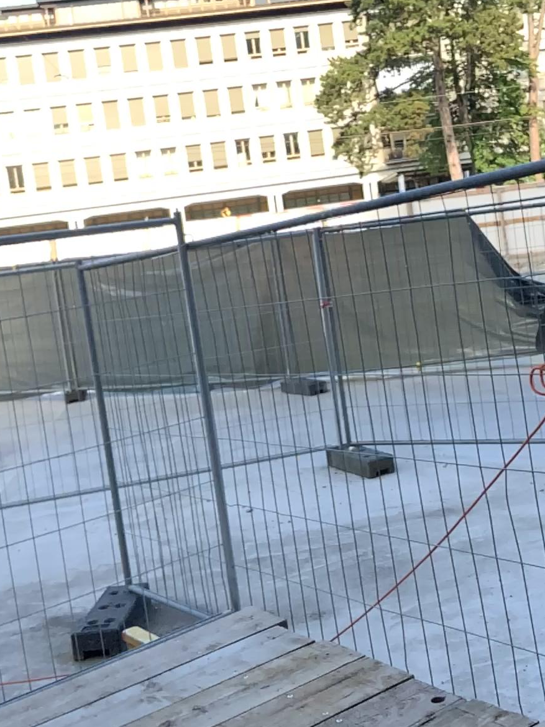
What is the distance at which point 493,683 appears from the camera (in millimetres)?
4064

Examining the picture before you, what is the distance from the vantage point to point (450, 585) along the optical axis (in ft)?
16.2

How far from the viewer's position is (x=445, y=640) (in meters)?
4.47

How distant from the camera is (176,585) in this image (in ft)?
16.8

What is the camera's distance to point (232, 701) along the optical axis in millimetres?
3566

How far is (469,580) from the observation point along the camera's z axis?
4936 millimetres

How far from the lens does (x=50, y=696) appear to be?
152 inches

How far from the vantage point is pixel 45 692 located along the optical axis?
3.92 metres
